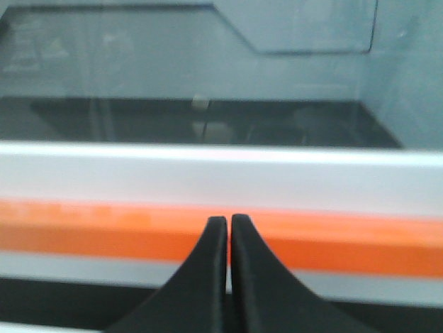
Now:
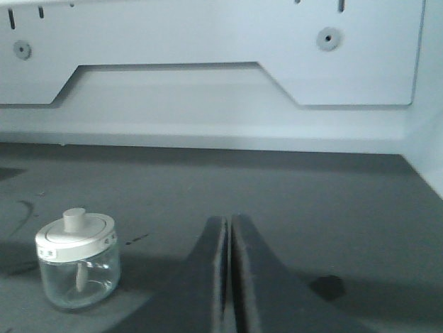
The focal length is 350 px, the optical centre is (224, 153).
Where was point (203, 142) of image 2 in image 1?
[157, 93]
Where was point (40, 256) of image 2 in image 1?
out of view
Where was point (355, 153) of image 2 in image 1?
[313, 102]
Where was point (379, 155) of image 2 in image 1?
[336, 103]
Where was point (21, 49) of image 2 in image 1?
out of view
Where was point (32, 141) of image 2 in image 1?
out of view
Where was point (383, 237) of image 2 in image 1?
hidden
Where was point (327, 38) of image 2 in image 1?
out of view
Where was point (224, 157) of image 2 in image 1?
[180, 109]
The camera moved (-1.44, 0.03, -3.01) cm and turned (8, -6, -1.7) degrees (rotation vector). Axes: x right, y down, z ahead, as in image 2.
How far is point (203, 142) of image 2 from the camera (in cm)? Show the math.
Same point in image 1: (157, 93)
Lens distortion: small
With the camera's turn undone = (157, 93) rotated by (-8, 6, 1.7) degrees = (196, 142)
Parallax in x = 196 - 203 = -7 px, too small to triangulate
Depth by eye ≈ 101.4 cm
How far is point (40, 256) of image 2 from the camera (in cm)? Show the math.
Same point in image 1: out of view, so can't triangulate
Depth by eye ≈ 36.6 cm
